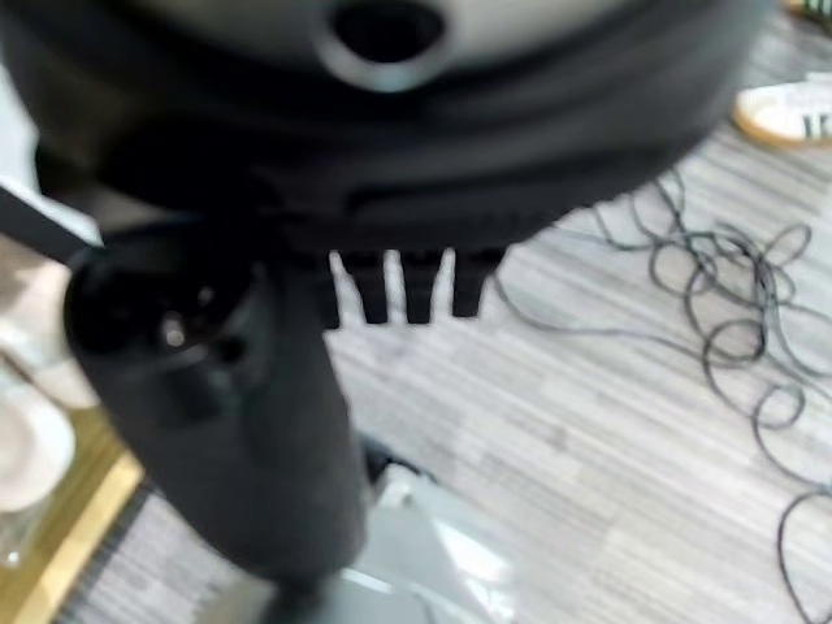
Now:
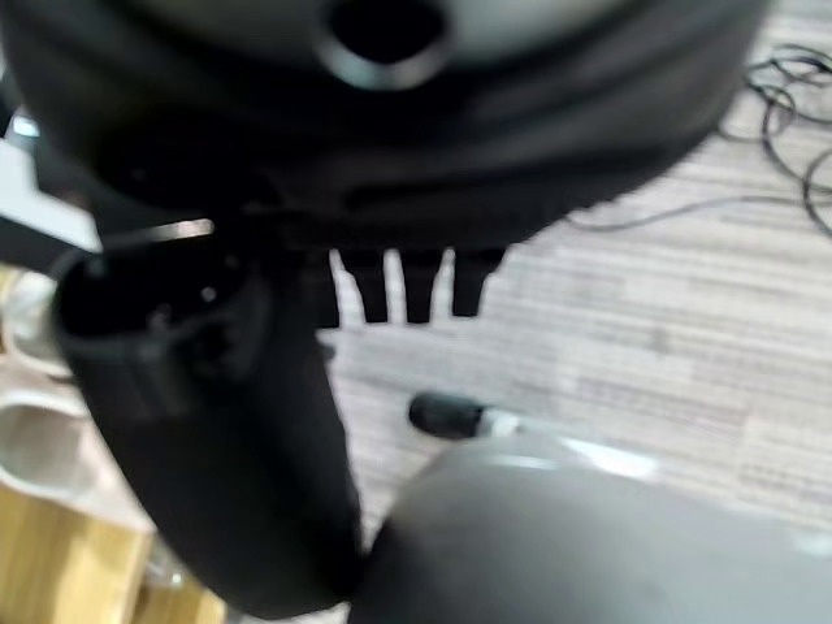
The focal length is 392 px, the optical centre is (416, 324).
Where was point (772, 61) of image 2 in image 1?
[711, 234]
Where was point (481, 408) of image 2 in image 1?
[390, 460]
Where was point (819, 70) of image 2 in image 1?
[743, 253]
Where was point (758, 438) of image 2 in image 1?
[616, 548]
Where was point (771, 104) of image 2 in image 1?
[700, 268]
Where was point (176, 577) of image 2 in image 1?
[13, 556]
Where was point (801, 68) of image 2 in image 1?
[730, 247]
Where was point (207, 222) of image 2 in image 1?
moved
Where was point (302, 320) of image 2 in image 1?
on the gripper
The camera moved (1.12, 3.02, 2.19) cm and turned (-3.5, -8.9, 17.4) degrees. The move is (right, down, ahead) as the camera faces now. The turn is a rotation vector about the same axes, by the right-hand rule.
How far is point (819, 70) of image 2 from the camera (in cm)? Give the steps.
In image 1: (743, 253)
Lens distortion: too large to triangulate
Depth ~ 53.7 cm
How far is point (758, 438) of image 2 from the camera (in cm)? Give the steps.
In image 1: (616, 548)
Lens distortion: small
Corrected for the turn = (616, 548) rotated by (3.5, 8.9, -17.4) degrees = (754, 456)
Parallax in y = 456 - 438 = 18 px
Pixels from centre = 456 - 324 = 132 px
Depth = (focal length * move down - pixels from centre * move ahead) / parallax = (392 * 3.02 - 132 * 2.19) / 18 = (1183.84 - 289.08) / 18 = 894.76 / 18 = 49.7 cm
